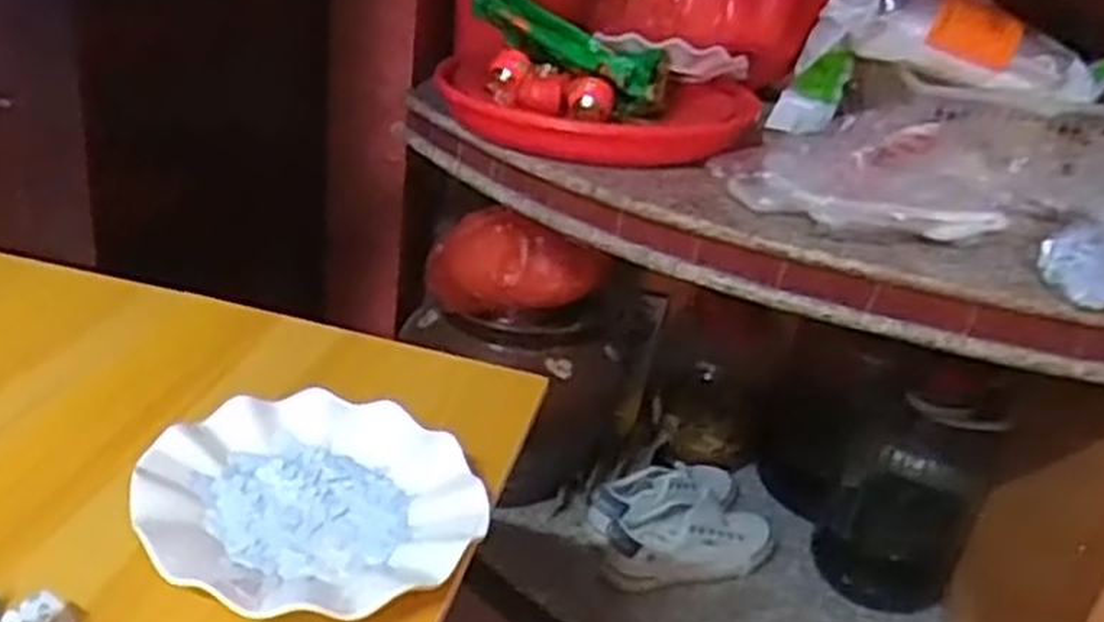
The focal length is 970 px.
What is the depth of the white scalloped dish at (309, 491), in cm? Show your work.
Edges: (128, 493), (491, 510)
True size ≈ 20.1 cm
Size in pixels = √((491 − 128)² + (510 − 493)²) = 363 px
Distance = focal length × true size ÷ size in pixels = 970 × 20.1 ÷ 363 = 53.7 cm
